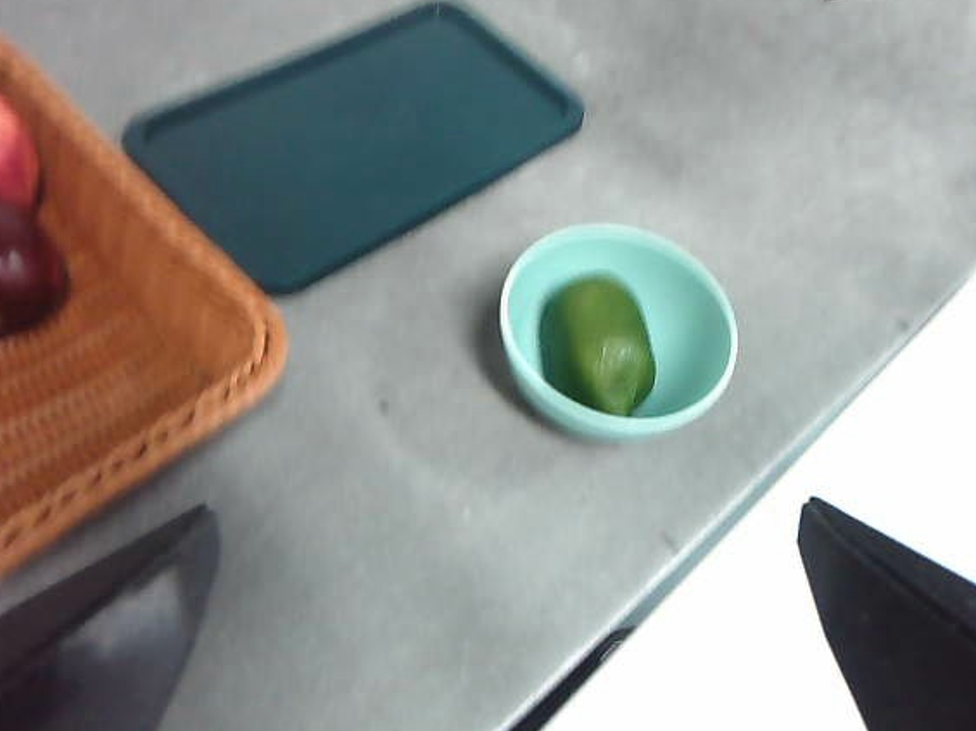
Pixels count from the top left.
**Which direction, right or left, gets the teal bowl at x=684, y=306 over to the brown wicker basket at x=68, y=410?**
left

**Would a 9.1 inches advance of the gripper leave its fingertips short of the spot where they're even with the teal bowl at x=684, y=306?**
yes

